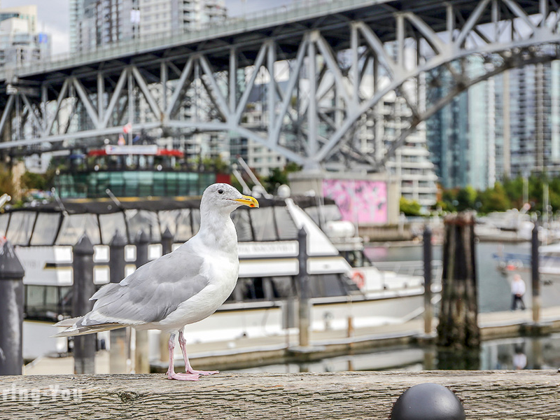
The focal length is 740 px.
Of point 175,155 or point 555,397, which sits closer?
point 555,397

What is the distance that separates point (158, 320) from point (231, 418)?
66 centimetres

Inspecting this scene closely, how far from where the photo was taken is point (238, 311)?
668 inches

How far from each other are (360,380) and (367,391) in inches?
3.4

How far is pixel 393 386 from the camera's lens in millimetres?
3542

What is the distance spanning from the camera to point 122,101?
31.7m

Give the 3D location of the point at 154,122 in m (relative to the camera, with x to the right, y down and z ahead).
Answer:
(-6.67, -4.66, 39.38)

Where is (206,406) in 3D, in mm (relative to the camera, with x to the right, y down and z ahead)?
(-341, 907, 3432)

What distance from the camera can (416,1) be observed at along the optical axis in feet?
128

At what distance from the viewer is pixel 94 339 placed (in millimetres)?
9922

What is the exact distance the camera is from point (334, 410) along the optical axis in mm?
3501

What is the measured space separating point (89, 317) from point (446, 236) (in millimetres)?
14396

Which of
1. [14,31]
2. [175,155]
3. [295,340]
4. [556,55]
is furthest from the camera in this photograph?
[556,55]

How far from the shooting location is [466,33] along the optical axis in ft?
123

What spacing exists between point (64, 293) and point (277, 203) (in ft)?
19.0

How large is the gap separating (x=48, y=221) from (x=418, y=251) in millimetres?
46533

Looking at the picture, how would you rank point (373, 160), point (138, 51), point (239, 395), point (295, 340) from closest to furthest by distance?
point (239, 395)
point (295, 340)
point (138, 51)
point (373, 160)

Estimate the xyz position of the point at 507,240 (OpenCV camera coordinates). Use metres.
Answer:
(23.54, 3.15, 77.04)

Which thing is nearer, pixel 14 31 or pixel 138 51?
pixel 14 31

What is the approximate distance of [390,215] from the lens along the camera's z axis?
59.3 meters

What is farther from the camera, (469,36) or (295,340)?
(469,36)

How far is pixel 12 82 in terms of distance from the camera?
37.8ft

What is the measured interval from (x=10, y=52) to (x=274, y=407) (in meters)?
9.50
